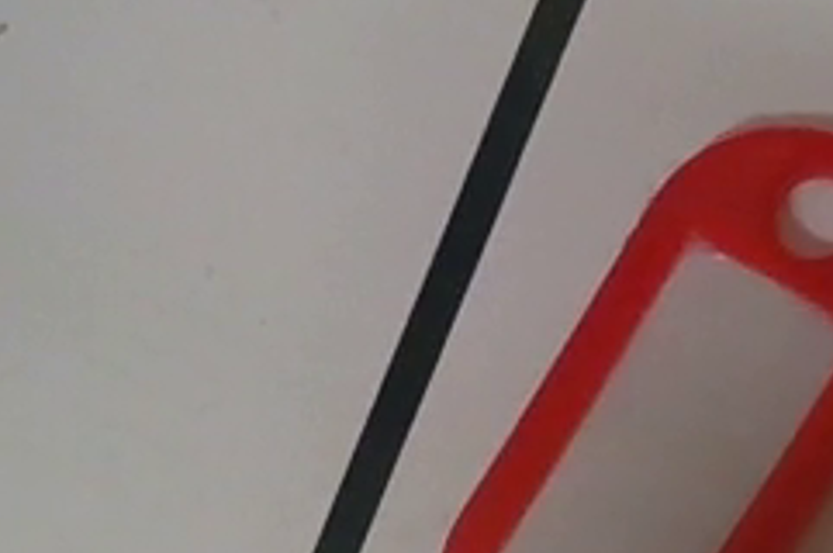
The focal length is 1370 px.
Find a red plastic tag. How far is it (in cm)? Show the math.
Location: (731, 216)
Edge pixels: (562, 354), (818, 510)
Apparent size = √((818 − 562)² + (510 − 354)²) = 300 px
Real size ≈ 2.3 cm
Depth = focal length × real size ÷ apparent size = 1370 × 2.3 ÷ 300 = 10.5 cm
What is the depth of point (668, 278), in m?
0.103
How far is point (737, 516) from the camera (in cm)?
9.9
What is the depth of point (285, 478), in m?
0.114
